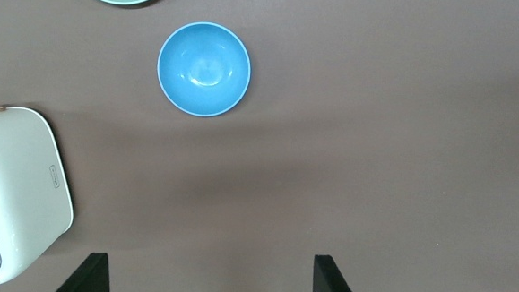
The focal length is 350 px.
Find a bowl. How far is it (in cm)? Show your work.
Position in the image: (203, 68)
Edge pixels: (204, 22), (204, 115)
Size in the image = 115 - 22 = 93 px
True size: about 13.4 cm
Distance = focal length * true size / size in the image = 350 * 13.4 / 93 = 50.4 cm
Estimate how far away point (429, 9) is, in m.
0.521
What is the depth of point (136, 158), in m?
0.586
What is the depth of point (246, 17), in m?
0.530
